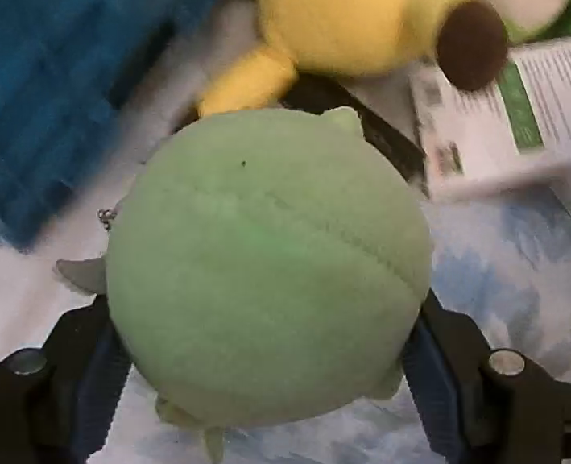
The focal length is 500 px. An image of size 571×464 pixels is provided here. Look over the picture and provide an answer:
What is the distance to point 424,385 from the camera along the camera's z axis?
9.6 centimetres

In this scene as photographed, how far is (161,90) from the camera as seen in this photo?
0.35 metres

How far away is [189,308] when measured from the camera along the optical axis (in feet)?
0.30

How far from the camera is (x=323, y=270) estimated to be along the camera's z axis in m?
0.09

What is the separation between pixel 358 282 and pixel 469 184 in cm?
24.8

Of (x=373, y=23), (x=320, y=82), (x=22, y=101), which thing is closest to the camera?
(x=22, y=101)

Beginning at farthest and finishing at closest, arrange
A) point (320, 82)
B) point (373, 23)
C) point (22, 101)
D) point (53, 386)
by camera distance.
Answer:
point (320, 82) > point (373, 23) > point (22, 101) > point (53, 386)

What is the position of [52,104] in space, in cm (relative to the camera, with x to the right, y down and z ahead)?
(-10.1, -5.2, 19.3)

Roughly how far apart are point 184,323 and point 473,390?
5.4 centimetres

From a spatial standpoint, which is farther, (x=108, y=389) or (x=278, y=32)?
(x=278, y=32)

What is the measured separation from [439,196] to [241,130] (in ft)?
0.82

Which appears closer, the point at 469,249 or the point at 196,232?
the point at 196,232

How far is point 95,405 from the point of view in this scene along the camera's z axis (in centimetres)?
8.4

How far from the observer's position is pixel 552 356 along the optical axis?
287mm

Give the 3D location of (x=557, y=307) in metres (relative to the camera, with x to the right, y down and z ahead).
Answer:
(0.181, 0.058, 0.298)

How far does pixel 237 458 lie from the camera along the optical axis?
269mm

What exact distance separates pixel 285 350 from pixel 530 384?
45 mm

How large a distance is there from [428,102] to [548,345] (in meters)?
0.19

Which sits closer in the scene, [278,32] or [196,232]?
[196,232]

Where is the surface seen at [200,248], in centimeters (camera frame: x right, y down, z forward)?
(-1.5, 0.3, 8.8)

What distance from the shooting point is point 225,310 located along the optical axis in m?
0.09

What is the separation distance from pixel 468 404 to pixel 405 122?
11.91 inches

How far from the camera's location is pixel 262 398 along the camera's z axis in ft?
0.32
